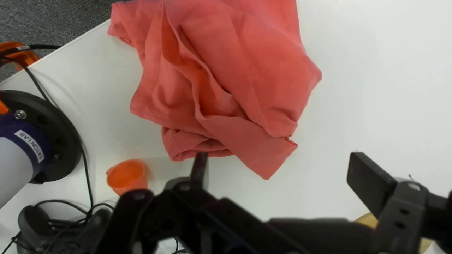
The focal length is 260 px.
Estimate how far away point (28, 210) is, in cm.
47.0
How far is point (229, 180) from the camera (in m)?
0.453
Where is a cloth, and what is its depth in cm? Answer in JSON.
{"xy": [231, 77], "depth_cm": 25.9}
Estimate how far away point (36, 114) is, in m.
0.373
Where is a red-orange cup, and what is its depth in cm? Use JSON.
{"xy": [128, 174], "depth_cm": 41.5}
